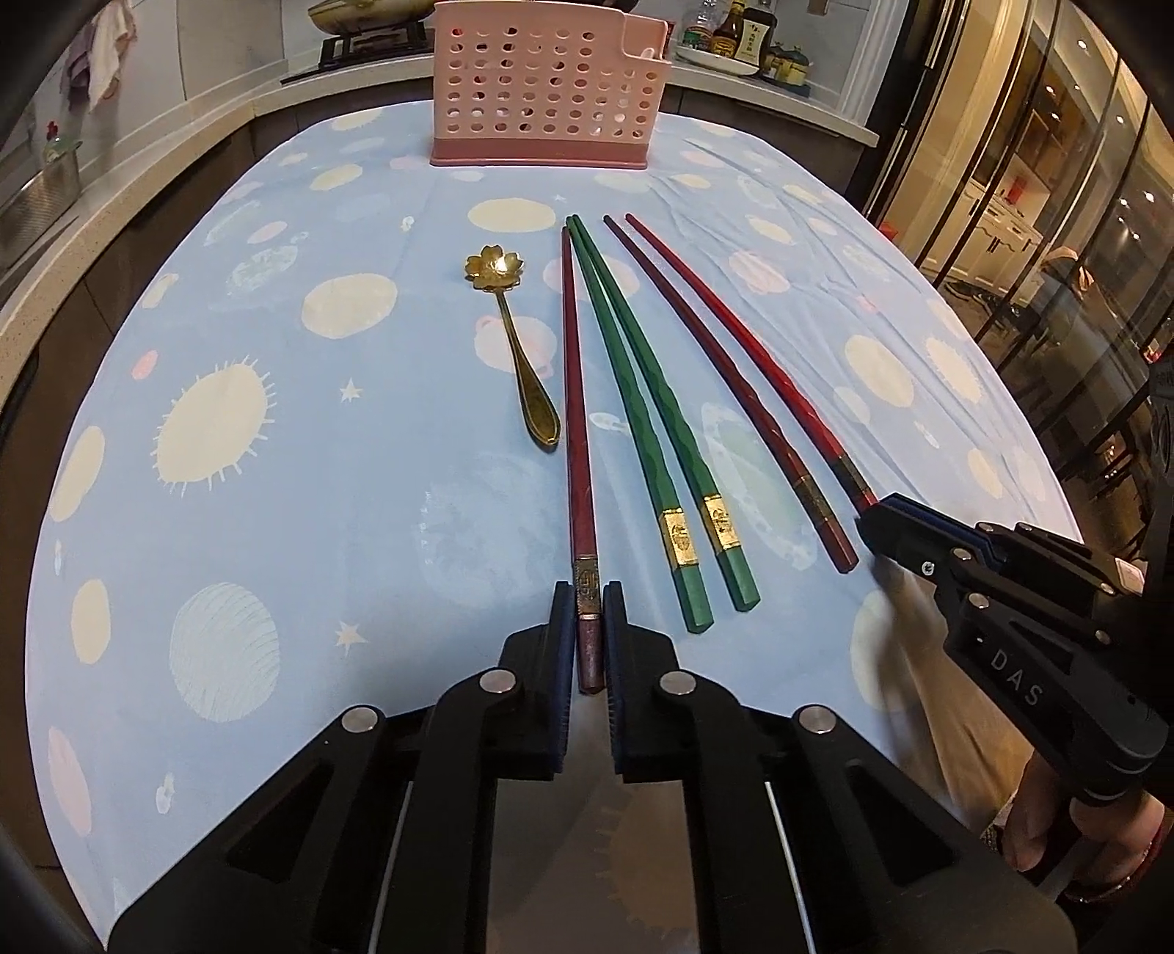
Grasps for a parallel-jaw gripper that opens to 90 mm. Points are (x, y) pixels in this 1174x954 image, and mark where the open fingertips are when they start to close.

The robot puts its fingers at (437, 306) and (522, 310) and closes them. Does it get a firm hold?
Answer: No

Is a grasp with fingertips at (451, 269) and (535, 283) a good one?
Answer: Yes

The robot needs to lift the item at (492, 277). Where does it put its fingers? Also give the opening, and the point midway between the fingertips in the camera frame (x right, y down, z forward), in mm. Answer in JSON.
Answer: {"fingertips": [[457, 267], [533, 274]], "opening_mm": 38, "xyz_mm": [-46, -100, 201]}

